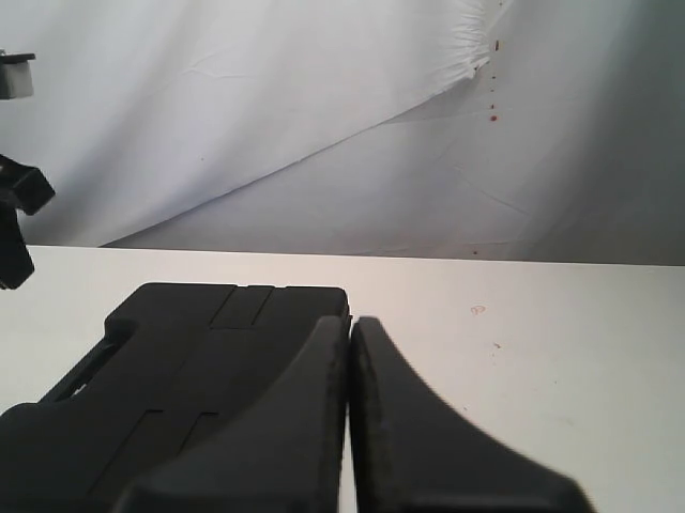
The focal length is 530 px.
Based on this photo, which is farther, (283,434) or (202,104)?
(202,104)

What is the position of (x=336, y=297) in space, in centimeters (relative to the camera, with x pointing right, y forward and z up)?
(-0.5, 50.0, -6.0)

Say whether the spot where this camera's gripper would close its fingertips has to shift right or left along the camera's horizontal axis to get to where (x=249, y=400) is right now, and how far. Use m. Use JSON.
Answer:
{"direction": "left", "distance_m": 0.066}

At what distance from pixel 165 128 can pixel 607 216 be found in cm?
78.6

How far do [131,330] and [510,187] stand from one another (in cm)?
67.7

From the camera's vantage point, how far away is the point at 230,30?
0.852 m

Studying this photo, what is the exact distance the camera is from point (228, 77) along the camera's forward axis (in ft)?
2.897

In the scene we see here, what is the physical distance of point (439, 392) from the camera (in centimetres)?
45.4

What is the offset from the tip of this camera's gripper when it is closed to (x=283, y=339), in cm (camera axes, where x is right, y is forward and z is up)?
(-5.0, 31.8, -5.4)

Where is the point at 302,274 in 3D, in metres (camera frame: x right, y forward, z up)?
(-0.050, 0.676, -0.051)

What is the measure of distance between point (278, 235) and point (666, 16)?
2.347 feet

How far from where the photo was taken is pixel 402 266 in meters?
0.685

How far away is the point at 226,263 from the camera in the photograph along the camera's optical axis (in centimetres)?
71.1

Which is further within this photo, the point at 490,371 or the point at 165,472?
the point at 490,371

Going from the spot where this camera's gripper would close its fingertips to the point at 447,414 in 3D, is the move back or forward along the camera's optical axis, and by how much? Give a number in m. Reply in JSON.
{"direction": "back", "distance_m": 0.043}

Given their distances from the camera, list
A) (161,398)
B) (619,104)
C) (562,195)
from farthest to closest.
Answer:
(562,195)
(619,104)
(161,398)

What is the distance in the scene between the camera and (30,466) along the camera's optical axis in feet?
1.054

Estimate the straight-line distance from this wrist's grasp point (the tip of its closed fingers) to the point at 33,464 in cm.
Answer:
29.7

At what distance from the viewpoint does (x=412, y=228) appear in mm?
968

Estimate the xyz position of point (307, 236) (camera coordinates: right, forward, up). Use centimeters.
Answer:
(-6.4, 99.6, -0.5)

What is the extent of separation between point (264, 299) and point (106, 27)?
0.618m

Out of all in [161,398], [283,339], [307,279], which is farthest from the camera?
[307,279]

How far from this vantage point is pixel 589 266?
26.38 inches

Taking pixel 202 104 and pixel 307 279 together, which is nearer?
pixel 307 279

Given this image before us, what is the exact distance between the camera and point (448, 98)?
34.15 inches

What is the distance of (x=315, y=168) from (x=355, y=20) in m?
0.252

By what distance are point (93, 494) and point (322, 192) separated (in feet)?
2.298
